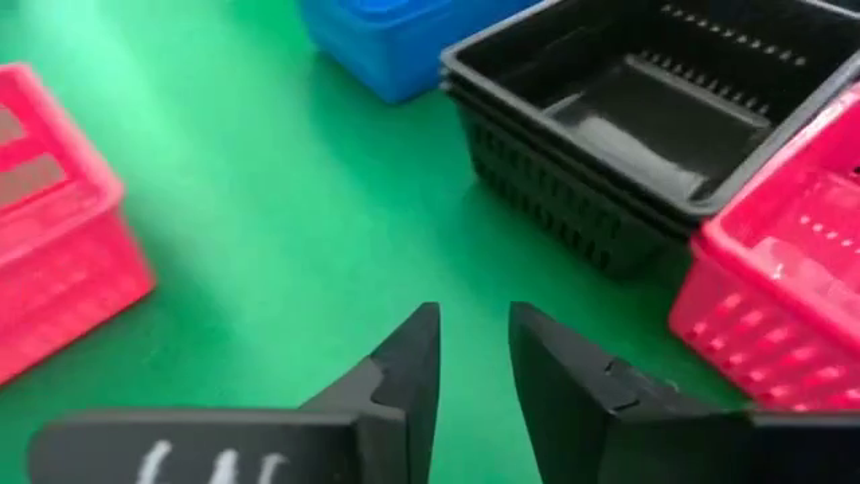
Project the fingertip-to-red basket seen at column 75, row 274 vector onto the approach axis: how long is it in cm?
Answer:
3.7 centimeters
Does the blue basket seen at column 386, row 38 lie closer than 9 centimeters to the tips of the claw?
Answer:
no
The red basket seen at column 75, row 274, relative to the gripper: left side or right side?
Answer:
left
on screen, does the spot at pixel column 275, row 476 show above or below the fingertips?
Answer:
below
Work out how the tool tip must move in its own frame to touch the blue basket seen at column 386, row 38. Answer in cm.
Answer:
left 3.2 centimeters; up 7.6 centimeters; forward 13.3 centimeters
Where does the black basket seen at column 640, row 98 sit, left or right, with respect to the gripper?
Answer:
right
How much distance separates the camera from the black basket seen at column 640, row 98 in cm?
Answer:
24.1 centimeters
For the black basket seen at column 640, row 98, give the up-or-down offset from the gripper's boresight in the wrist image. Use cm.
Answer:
up 4.8 centimeters
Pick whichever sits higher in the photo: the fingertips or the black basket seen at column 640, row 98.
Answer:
the black basket seen at column 640, row 98
